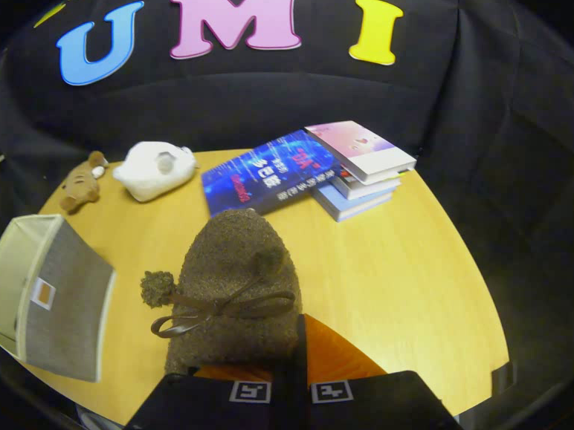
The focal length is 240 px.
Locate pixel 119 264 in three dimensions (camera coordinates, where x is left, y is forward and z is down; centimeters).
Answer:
(32.8, 38.6, 10.8)

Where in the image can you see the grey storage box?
(64,311)

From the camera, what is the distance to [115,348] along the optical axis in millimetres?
261

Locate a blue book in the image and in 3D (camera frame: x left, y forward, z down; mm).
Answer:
[268, 174], at (36, 476, -93)

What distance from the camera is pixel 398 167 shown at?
1.553 feet

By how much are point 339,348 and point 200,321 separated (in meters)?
0.071

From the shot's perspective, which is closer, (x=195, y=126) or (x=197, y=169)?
(x=197, y=169)

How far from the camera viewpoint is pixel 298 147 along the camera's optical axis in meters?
0.517

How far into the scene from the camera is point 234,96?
63.5cm

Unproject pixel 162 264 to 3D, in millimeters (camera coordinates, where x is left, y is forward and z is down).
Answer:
(226, 393, 100)

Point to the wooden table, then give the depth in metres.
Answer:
(406, 292), 0.348 metres

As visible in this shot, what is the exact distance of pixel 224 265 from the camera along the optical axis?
0.444ft

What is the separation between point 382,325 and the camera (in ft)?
1.010

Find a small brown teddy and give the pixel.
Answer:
(82, 183)

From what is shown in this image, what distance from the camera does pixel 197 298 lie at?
12.0cm

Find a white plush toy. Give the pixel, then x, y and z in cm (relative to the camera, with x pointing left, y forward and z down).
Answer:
(155,170), at (28.4, 46.4, -11.1)

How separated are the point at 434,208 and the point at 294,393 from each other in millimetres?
568

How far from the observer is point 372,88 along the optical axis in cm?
66.2

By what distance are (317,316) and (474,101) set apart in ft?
2.984

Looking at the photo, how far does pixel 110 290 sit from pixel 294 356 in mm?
418

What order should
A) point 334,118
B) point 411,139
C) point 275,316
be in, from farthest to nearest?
point 411,139, point 334,118, point 275,316

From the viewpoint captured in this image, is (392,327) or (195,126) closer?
(392,327)

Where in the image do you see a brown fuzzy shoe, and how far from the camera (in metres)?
[235, 278], 0.130 metres
